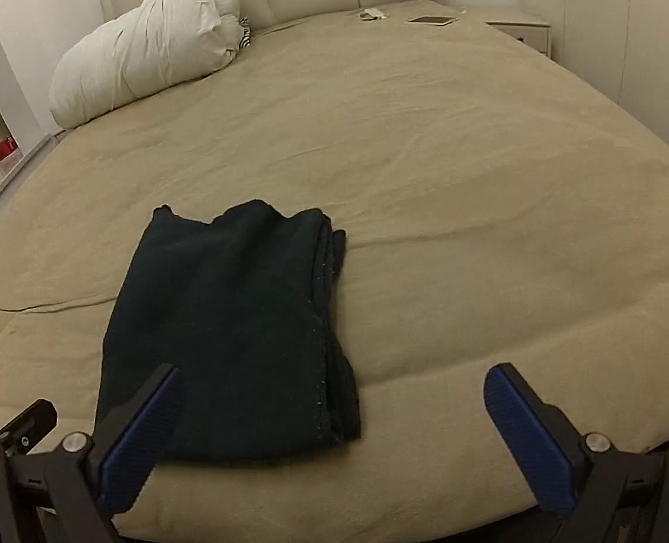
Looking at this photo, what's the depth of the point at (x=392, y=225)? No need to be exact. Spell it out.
Thirty-eight centimetres
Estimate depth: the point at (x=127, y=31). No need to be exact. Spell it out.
Ninety centimetres
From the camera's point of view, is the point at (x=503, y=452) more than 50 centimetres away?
No
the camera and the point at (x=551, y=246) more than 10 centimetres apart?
Yes
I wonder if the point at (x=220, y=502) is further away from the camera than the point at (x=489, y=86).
No
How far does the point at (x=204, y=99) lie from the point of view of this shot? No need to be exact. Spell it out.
Eighty-seven centimetres
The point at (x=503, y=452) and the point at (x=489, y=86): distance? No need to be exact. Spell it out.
Sixty-five centimetres
